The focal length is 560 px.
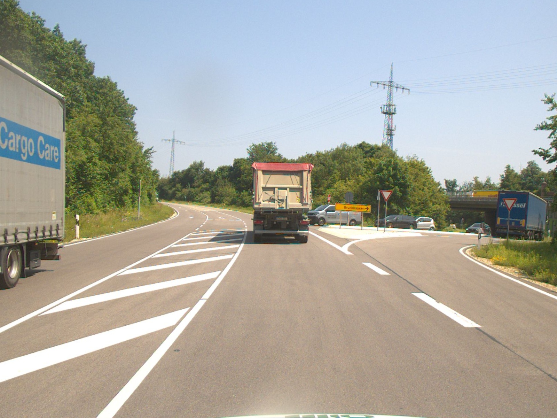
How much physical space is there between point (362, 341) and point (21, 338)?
3.90m

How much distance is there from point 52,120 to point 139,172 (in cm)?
5590

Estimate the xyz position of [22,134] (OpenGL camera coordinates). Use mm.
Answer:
(-4863, 1352, -10864)

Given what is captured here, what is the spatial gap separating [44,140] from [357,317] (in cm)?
787

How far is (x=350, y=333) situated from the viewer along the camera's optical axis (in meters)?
6.95

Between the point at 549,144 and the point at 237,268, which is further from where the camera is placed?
the point at 549,144

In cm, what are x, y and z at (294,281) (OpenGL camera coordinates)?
(33, -146, -1176)

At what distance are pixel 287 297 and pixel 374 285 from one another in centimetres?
247

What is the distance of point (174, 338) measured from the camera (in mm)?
6665

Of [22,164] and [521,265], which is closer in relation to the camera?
[22,164]

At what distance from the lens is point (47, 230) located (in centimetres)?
1216

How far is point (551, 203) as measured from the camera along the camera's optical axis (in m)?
30.1

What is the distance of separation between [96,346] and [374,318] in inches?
146

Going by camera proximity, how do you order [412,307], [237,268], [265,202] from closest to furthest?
[412,307], [237,268], [265,202]

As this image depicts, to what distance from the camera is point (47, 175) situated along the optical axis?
1229cm

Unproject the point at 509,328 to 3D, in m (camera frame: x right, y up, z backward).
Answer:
(3.04, -1.49, -7.28)

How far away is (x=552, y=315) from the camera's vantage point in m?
8.35

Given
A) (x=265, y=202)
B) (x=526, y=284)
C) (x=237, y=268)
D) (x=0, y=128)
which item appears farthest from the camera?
(x=265, y=202)

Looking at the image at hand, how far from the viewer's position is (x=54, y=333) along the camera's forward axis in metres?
6.86

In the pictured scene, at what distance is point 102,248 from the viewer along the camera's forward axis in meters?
20.3

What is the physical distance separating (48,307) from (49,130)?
503 centimetres

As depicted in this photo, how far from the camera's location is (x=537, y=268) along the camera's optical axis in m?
15.9

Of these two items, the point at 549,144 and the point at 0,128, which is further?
the point at 549,144
